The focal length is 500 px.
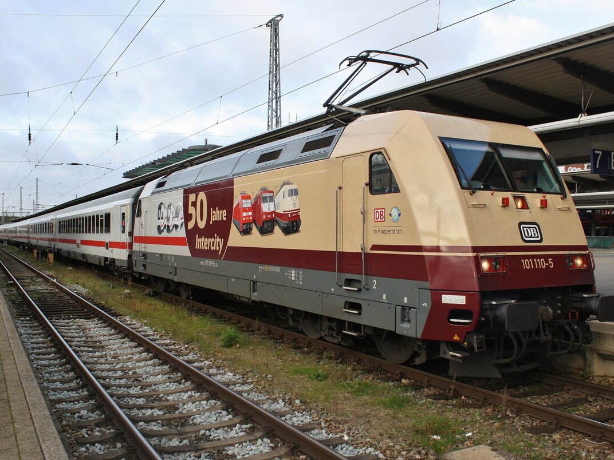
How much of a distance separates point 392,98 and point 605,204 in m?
29.5

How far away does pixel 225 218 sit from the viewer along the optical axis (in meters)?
10.6

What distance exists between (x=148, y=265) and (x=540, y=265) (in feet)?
39.2

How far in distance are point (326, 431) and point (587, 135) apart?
8252 mm

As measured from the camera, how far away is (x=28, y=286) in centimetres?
1885

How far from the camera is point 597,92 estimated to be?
9529mm

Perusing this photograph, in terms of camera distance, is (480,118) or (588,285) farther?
(480,118)

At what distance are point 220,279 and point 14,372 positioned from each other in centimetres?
485

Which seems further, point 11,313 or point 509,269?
point 11,313

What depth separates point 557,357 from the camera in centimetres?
754

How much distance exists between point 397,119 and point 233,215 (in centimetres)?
463

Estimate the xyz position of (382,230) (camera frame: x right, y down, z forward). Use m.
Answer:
(1.01, 0.01, 6.69)

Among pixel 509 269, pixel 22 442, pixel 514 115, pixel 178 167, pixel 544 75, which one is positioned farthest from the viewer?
pixel 178 167

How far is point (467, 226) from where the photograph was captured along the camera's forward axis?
5833 mm

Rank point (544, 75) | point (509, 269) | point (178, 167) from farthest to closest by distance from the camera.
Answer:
1. point (178, 167)
2. point (544, 75)
3. point (509, 269)

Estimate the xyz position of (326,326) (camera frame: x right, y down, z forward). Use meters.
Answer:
(0.32, 1.58, 8.23)

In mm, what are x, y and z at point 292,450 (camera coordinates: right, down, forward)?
(-140, 2108, 4783)

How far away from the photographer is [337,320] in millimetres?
8113

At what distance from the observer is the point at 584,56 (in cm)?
783

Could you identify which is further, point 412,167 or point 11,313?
point 11,313

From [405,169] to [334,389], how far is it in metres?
3.04

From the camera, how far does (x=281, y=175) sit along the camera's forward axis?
28.9 feet

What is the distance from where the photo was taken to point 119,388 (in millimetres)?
6885
